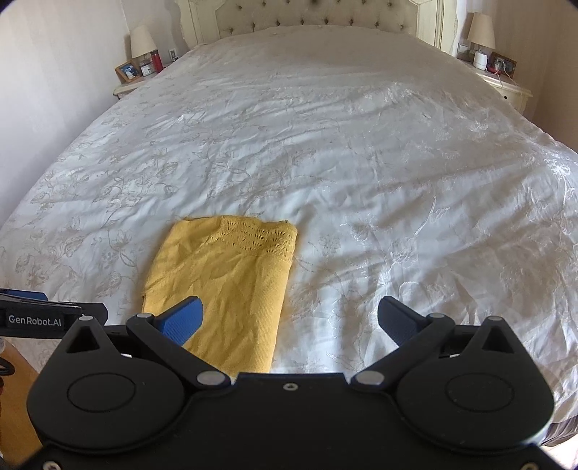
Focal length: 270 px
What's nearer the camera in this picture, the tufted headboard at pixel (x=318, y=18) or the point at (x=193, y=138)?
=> the point at (x=193, y=138)
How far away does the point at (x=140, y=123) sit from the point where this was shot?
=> 0.754 metres
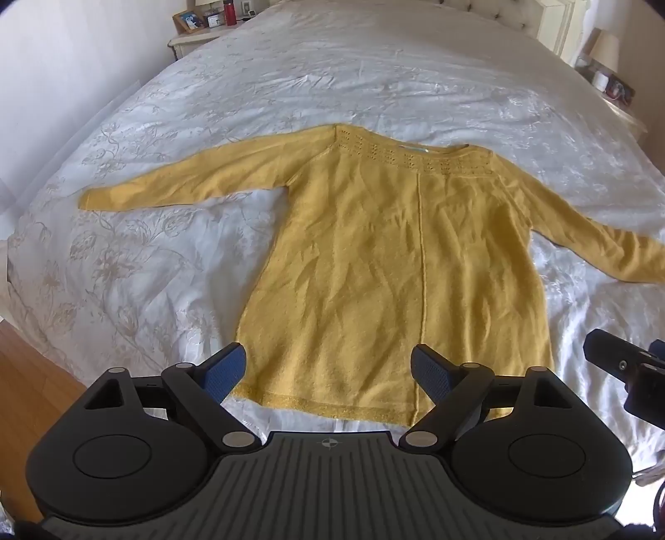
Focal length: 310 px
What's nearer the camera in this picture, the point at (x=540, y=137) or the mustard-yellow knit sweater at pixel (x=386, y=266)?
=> the mustard-yellow knit sweater at pixel (x=386, y=266)
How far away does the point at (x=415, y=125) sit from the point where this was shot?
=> 0.542 metres
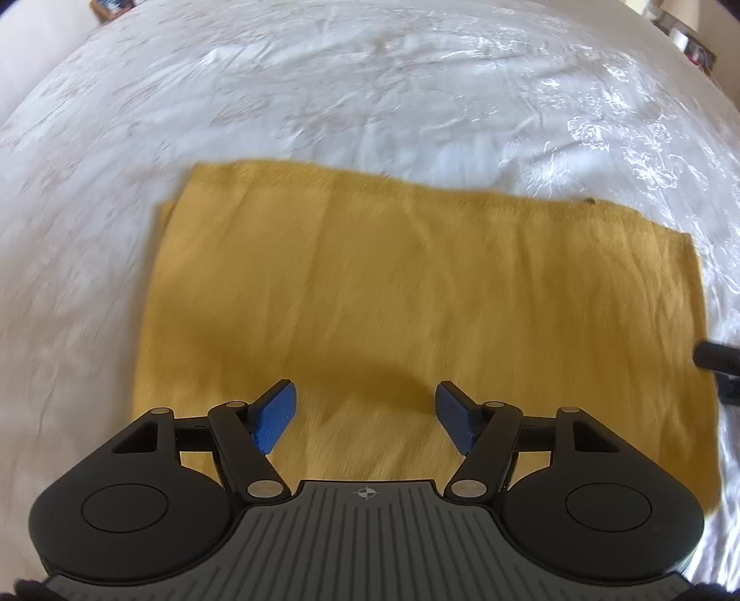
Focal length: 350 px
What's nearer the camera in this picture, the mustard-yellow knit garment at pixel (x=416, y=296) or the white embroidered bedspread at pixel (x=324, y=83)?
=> the mustard-yellow knit garment
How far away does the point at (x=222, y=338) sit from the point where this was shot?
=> 0.158 metres
